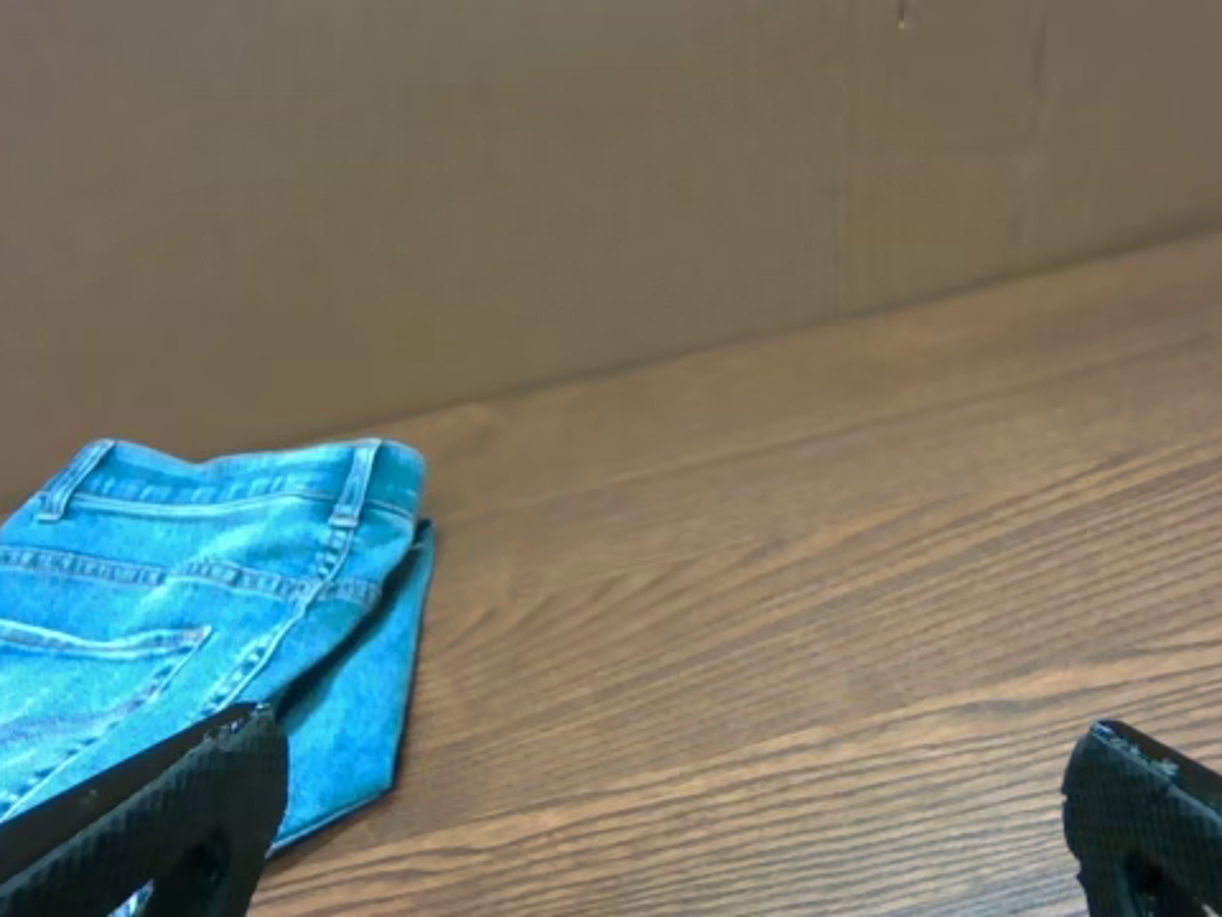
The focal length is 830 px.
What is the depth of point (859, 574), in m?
0.375
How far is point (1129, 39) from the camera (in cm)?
56.1
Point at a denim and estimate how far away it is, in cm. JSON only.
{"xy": [184, 587], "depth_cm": 37.7}
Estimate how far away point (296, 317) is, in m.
0.566
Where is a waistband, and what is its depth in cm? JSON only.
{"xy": [365, 472], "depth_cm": 40.8}
